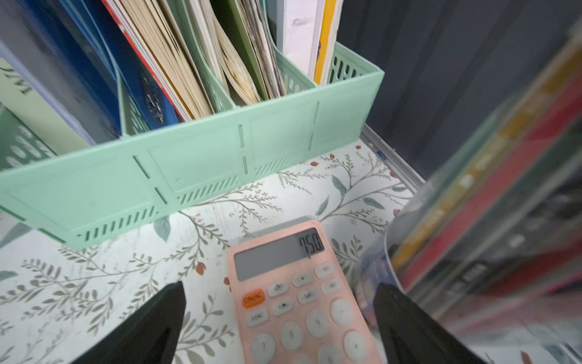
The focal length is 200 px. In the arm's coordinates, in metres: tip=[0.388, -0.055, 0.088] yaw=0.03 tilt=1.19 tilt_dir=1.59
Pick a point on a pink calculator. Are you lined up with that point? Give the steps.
Pink calculator: at (299, 302)
Spot straight below the gripper: (279, 324)
Offset right in the picture ≈ 0.015 m
Offset up in the picture ≈ 0.014 m
Picture right, in the arm's axes = (cos(yaw), sin(yaw)) = (cos(0.03), sin(0.03)) = (1.000, 0.030)
Picture up, in the arm's axes = (-sin(yaw), cos(yaw)) = (-0.030, 1.000)
Move = offset right × picture right + offset up × picture up = 0.015 × (1.000, 0.030) + 0.014 × (-0.030, 1.000) = (0.015, 0.014) m
New position = tip + move = (0.388, -0.055) + (0.015, 0.014) = (0.403, -0.041) m
Length of the move = √(0.015² + 0.014²) = 0.021 m
Lined up (within 0.02 m)? 0.021 ≥ 0.02, so no
